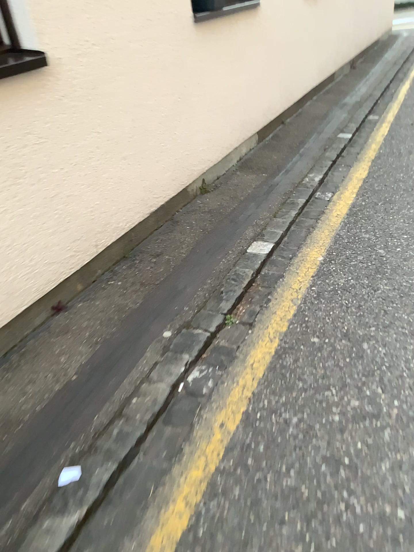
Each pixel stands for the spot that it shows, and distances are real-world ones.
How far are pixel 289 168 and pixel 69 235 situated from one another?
206 cm

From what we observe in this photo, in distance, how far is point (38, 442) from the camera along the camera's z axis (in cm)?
152

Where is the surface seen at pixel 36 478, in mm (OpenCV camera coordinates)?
(-517, 637, 1396)

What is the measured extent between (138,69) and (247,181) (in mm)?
1263

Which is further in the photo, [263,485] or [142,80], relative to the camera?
[142,80]

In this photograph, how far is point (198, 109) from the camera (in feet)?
10.3

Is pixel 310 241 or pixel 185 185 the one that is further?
pixel 185 185

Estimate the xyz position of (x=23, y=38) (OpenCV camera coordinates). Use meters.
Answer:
(-0.71, -0.91, 1.79)

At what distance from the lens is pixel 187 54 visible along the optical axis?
2871 millimetres

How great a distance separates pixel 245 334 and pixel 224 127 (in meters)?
2.09

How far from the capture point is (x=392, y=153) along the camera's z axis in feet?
12.4

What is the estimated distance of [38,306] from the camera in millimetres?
2064

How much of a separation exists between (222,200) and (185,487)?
2116 millimetres

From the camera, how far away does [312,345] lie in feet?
6.07

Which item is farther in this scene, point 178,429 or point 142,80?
point 142,80

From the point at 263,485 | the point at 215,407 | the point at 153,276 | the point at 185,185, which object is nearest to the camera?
the point at 263,485

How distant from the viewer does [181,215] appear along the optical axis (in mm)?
2984

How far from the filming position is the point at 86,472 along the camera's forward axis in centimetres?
141

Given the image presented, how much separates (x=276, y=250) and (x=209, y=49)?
5.02ft

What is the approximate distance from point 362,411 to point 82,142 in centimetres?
164

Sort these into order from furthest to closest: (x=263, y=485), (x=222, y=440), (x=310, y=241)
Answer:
(x=310, y=241) > (x=222, y=440) > (x=263, y=485)

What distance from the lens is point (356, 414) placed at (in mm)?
1521

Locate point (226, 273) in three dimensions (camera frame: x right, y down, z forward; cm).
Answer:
(10, 2, 234)
